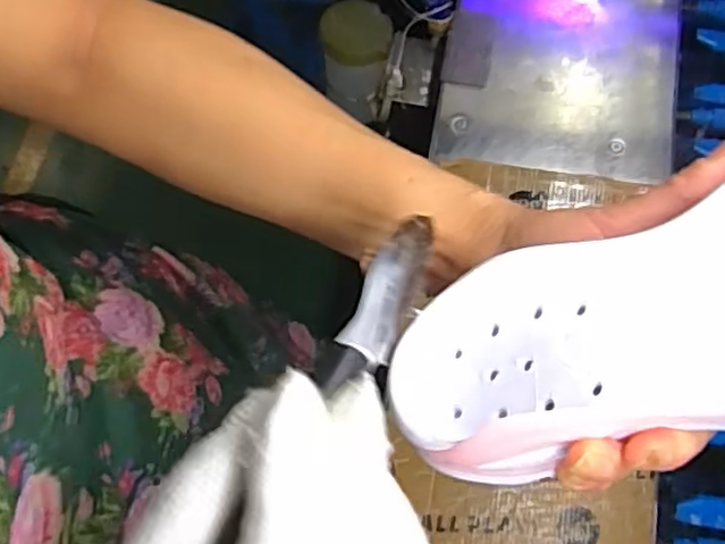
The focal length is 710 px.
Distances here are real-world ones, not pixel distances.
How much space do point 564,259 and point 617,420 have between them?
0.06 metres

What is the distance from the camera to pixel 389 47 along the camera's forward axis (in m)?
0.73

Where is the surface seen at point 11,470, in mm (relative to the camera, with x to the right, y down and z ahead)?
(-106, 61, 254)

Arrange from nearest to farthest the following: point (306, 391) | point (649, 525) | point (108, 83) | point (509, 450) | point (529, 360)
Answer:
point (306, 391) < point (509, 450) < point (529, 360) < point (108, 83) < point (649, 525)

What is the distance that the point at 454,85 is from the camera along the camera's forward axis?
694 millimetres

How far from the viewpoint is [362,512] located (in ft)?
0.70

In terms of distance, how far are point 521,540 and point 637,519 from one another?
0.09m

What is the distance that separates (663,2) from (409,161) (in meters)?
0.52

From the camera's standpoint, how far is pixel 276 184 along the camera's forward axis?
1.087ft

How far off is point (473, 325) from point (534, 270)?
0.03m

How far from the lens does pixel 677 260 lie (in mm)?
228

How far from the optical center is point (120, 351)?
15.41 inches

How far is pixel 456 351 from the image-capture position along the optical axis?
28.2 cm

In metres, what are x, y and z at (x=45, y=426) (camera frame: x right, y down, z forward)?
(-0.105, 0.052, 0.276)

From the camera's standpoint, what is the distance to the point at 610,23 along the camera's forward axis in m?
0.69

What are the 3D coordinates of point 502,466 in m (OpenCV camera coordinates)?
(0.049, 0.066, 0.244)

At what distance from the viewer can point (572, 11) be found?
710 millimetres

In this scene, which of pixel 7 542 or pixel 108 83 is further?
pixel 108 83

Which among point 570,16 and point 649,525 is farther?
point 570,16

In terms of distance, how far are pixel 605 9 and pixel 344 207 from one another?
52.7cm

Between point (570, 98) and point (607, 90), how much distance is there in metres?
0.04

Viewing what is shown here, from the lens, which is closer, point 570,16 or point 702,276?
point 702,276

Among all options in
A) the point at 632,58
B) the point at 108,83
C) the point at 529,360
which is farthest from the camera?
the point at 632,58
